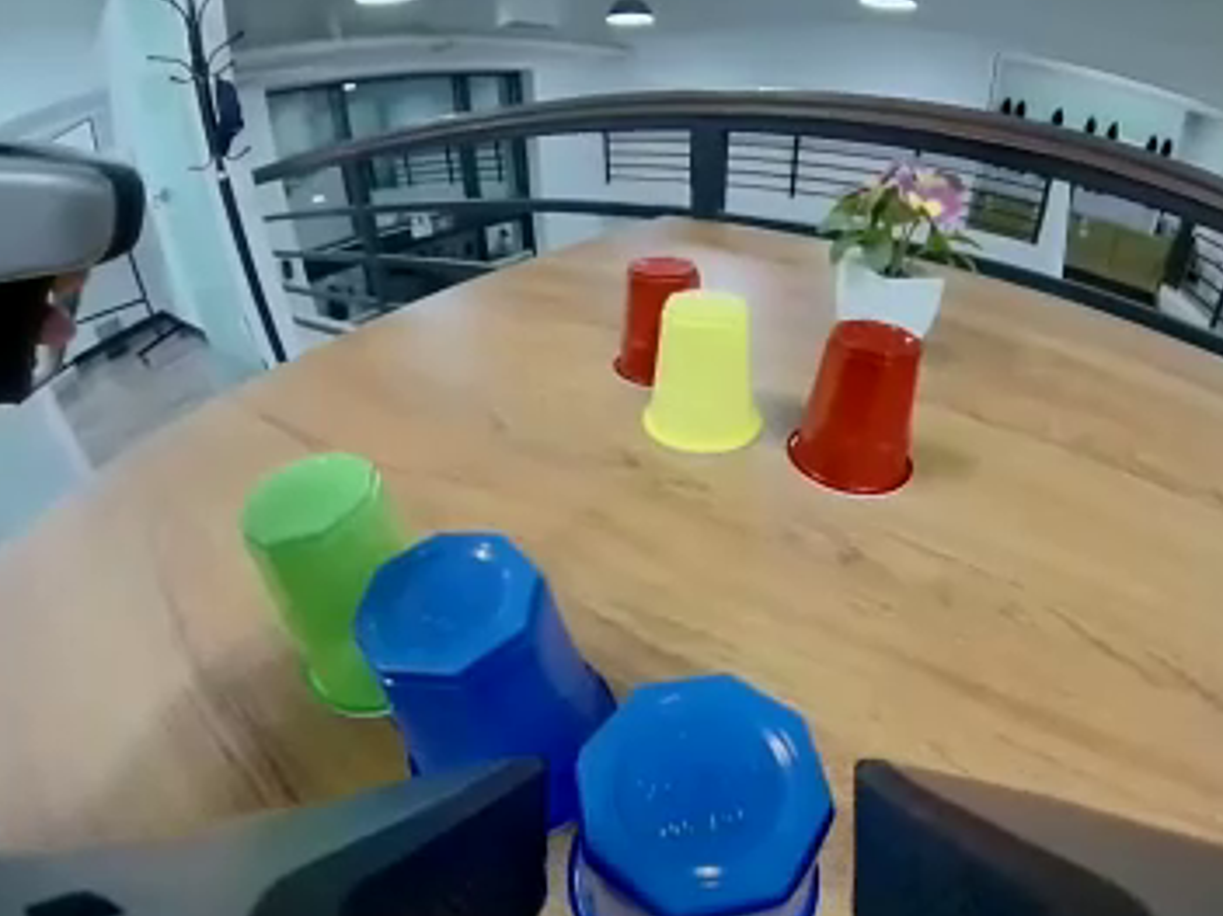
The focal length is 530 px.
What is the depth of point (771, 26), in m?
4.167
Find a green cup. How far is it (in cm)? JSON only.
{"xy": [322, 531], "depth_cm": 13.3}
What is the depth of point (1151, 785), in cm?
15.1
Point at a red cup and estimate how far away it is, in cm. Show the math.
Location: (855, 440)
Edge pixels: (809, 403), (910, 411)
Apparent span = sqrt((910 - 809)^2 + (411 - 403)^2) = 101 px
True span ≈ 5.1 cm
Depth = focal length * true span / apparent span = 530 * 5.1 / 101 = 26.8 cm
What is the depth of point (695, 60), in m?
4.714
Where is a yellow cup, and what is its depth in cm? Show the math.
Location: (702, 409)
Edge pixels: (702, 290), (702, 451)
Apparent span = 451 - 290 = 161 px
True span ≈ 9.0 cm
Depth = focal length * true span / apparent span = 530 * 9.0 / 161 = 29.6 cm
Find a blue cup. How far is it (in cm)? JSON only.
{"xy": [475, 663], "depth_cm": 11.1}
